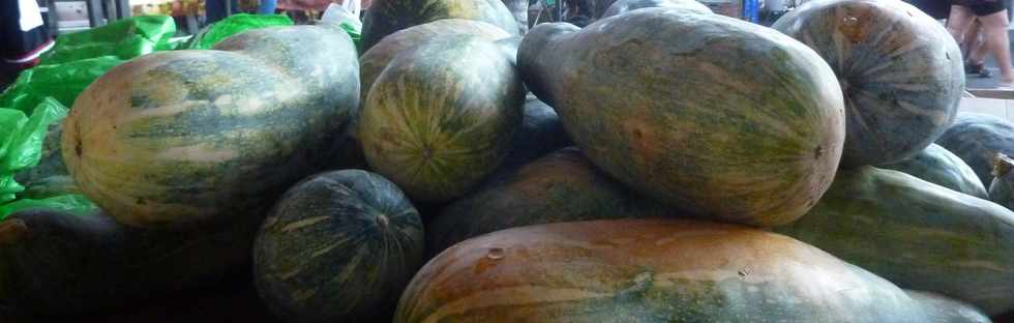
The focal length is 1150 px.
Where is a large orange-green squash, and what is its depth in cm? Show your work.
Location: (694, 111)
Opposite edges: (520, 52), (837, 157)
Size in the image = √((837 - 520)² + (157 - 52)²) = 334 px
True size ≈ 41.0 cm
Depth = focal length · true size / size in the image = 1150 · 41.0 / 334 = 141.2 cm
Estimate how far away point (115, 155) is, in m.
1.506
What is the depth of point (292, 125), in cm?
159.1
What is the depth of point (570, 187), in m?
1.563
